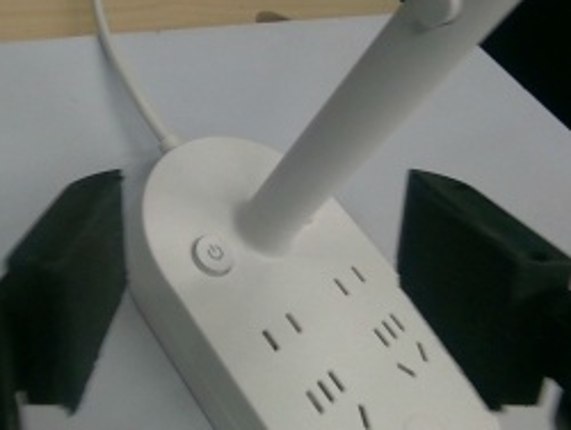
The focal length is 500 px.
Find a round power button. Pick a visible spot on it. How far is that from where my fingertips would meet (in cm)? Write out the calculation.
Where the fingertips would meet: at (261, 207), depth ~ 11.4 cm
Round power button: at (211, 248), depth ~ 18.5 cm
Ahead = object depth - fingertip depth = 18.5 - 11.4 = 7.1 cm
Right of the fingertips ~ -1.3 cm
Down from the fingertips ~ 2.0 cm
Total distance = sqrt(ahead**2 + right**2 + down**2) = sqrt(7.1**2 + (-1.3)**2 + 2.0**2) = 7.5 cm
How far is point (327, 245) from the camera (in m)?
0.21
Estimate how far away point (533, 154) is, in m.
0.43
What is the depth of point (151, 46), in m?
0.30
